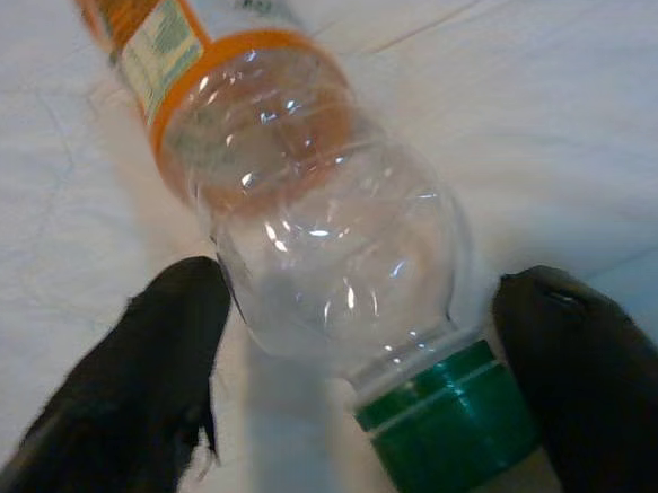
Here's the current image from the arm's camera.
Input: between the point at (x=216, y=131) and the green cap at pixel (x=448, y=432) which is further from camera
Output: The point at (x=216, y=131).
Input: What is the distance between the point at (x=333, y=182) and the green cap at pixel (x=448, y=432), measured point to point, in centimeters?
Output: That's roughly 5 centimeters.
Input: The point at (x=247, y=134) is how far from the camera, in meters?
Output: 0.11 meters.
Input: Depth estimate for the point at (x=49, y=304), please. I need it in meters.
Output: It's 0.13 meters away.
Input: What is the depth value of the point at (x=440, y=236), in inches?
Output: Depth: 4 inches.
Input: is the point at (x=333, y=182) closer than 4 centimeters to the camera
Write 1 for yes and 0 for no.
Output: 0
